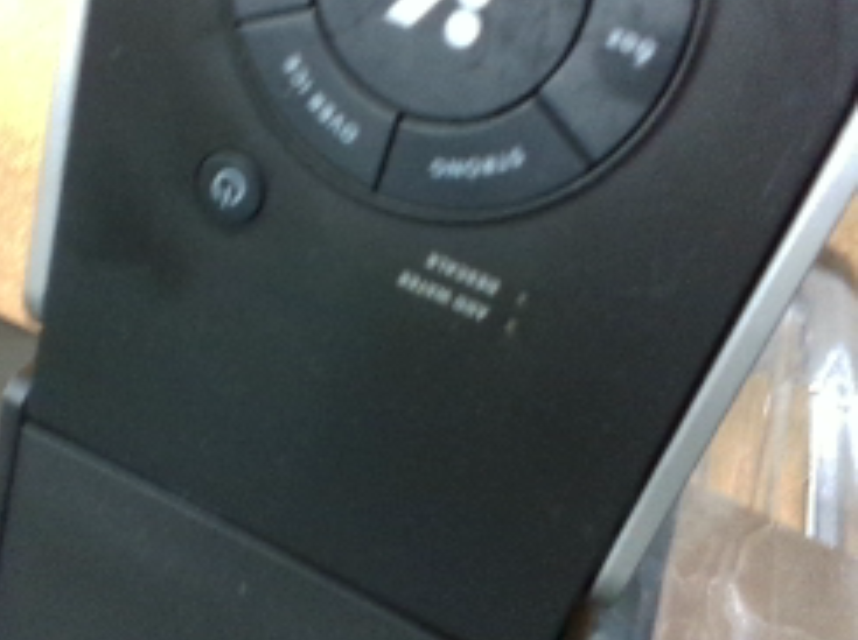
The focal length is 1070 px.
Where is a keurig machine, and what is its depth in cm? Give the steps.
Position in the image: (334, 292)
Edge pixels: (29, 290), (793, 290)
Size in the image = 793 - 29 = 764 px
Physical size ≈ 12.9 cm
Depth = focal length · physical size / size in the image = 1070 · 12.9 / 764 = 18.1 cm
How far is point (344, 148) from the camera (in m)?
0.16
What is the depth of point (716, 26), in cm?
13.7
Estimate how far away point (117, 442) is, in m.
0.20
